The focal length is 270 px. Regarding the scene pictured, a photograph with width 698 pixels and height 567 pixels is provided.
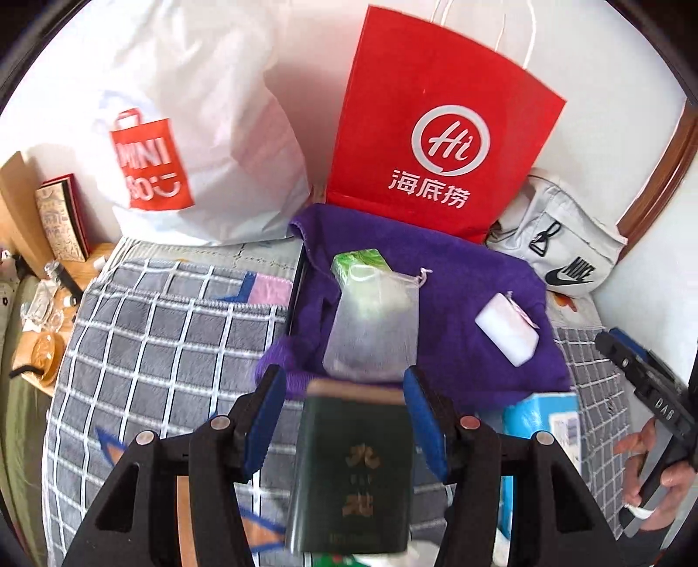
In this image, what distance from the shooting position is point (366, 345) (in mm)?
232

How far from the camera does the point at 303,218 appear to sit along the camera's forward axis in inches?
10.52

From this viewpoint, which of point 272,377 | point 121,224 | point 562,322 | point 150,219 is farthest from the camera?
point 562,322

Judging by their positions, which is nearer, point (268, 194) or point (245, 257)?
point (268, 194)

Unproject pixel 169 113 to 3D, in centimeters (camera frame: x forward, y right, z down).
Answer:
(11.9, -12.0, -13.1)

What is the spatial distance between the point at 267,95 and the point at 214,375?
242 millimetres

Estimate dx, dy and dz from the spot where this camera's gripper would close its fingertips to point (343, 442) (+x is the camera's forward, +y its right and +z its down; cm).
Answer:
(1.9, 0.0, 5.1)

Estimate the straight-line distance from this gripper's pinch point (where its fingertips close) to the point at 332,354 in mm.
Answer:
95

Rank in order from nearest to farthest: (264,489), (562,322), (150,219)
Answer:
(264,489), (150,219), (562,322)

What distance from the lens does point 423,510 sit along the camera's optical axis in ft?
0.584

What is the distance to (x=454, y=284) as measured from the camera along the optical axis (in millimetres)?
319

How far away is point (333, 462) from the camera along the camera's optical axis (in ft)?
0.466

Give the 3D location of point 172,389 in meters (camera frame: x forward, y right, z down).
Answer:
(0.192, -0.151, 0.076)

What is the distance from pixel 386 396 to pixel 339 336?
2.97 inches

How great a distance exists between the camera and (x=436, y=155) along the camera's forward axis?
23.9 centimetres

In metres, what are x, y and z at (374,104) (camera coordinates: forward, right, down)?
(0.200, 0.028, -0.186)

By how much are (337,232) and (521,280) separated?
275 mm

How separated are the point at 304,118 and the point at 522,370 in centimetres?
42.5

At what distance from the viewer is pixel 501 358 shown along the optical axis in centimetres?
27.5

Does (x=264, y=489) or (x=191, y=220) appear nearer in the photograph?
(x=264, y=489)

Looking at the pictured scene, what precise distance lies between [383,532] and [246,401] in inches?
4.97

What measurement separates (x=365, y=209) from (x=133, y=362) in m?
0.305

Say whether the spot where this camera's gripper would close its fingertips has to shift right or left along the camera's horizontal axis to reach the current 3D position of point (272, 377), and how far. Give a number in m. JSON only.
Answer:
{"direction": "left", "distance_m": 0.029}

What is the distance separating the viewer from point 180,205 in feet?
0.631

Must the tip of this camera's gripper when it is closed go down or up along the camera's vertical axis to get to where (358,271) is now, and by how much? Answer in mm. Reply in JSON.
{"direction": "up", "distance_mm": 65}

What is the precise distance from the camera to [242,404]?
8.6 cm

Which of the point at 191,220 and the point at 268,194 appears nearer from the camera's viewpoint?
the point at 191,220
